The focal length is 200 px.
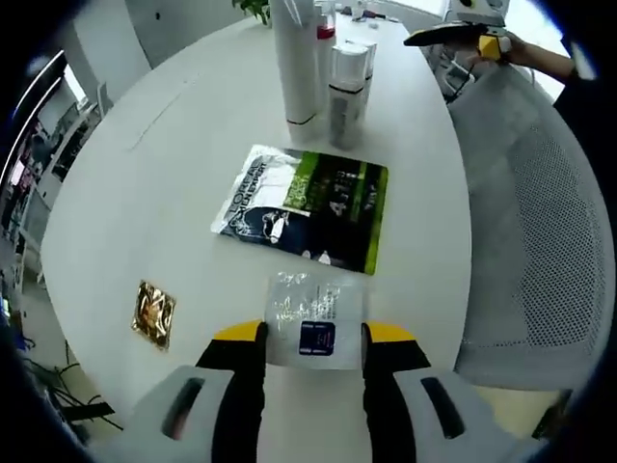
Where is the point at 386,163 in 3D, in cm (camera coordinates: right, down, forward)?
(8.5, -7.8, 21.6)

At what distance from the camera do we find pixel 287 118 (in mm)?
195

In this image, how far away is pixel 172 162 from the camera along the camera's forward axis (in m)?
0.232

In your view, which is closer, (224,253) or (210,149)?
(224,253)

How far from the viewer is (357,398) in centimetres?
13.3

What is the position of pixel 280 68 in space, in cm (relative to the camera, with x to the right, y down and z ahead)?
(-2.9, -14.4, 13.6)

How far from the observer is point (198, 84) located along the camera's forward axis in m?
0.328

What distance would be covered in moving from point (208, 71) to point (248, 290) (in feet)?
1.791

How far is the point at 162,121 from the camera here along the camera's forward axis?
0.925 feet

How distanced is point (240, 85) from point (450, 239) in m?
0.423

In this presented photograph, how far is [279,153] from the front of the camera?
218 millimetres

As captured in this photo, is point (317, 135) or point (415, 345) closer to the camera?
point (415, 345)

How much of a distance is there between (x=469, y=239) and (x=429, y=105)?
0.251 metres

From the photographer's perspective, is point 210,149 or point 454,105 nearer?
point 210,149

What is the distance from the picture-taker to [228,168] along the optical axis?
22.0 cm

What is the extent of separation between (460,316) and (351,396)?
5.14 inches

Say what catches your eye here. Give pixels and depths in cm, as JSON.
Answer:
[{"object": "table", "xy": [164, 183], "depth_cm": 21.9}]

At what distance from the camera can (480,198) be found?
7.87 inches
